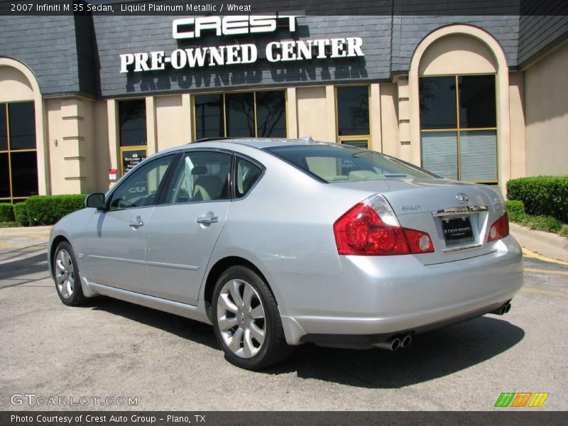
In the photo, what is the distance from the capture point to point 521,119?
15.1 meters

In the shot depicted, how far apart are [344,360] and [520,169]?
1318 cm

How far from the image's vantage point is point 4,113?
56.6 feet

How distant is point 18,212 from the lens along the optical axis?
620 inches

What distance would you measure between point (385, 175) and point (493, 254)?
3.15 feet

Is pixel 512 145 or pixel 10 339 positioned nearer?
pixel 10 339

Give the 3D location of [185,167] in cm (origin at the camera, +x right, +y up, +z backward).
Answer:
(-85, 40, -450)

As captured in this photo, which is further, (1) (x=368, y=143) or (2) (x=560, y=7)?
(1) (x=368, y=143)

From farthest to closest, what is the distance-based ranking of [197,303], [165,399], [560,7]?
1. [560,7]
2. [197,303]
3. [165,399]

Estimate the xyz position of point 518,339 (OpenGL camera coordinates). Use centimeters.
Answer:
(191, -103, -425)

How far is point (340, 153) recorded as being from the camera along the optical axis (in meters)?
4.37

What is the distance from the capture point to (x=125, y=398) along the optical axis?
329 centimetres

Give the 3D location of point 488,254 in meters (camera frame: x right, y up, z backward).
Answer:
(1.41, -0.29, -3.60)

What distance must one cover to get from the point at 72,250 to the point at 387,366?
358 cm

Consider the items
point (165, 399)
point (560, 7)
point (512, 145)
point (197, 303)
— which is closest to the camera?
point (165, 399)

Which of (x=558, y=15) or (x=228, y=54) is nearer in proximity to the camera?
(x=558, y=15)

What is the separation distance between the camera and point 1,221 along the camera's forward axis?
16172mm

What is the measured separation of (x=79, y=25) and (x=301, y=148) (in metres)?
14.7

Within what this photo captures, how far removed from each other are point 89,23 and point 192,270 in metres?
15.5

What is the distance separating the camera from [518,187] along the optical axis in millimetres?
12914

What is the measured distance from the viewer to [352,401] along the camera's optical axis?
10.4 ft

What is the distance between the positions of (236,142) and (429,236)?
1.81m

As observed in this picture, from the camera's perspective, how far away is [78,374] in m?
3.72
